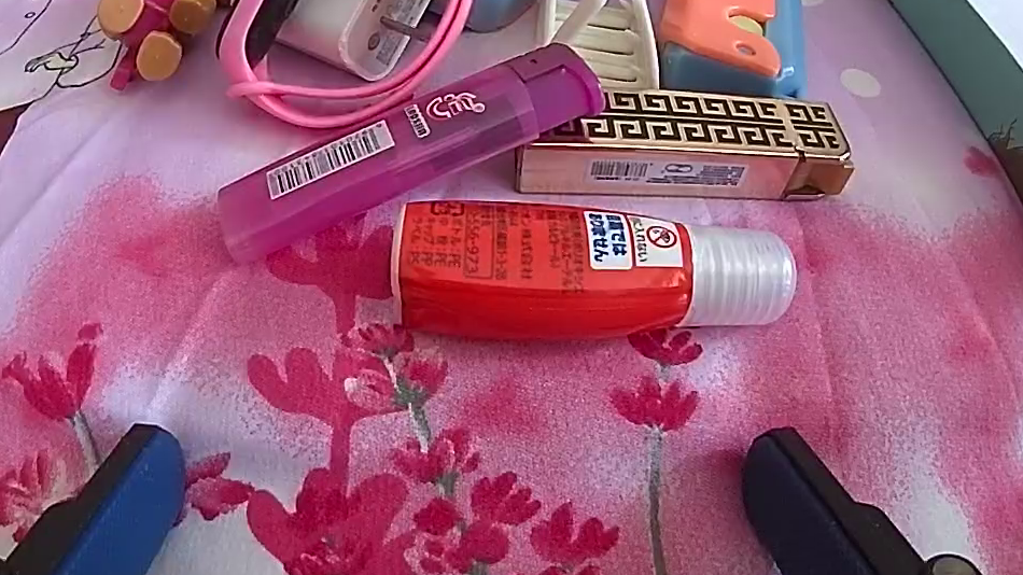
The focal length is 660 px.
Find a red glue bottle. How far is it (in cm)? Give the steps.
Location: (587, 270)
Edges: (591, 338), (596, 209)
Size in pixels = √((596 − 591)² + (338 − 209)²) = 129 px
Real size ≈ 2.3 cm
Distance from the camera = focal length × real size ÷ size in pixels = 660 × 2.3 ÷ 129 = 11.8 cm
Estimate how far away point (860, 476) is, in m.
0.10
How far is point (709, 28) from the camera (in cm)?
15.3
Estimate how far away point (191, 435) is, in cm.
10.5
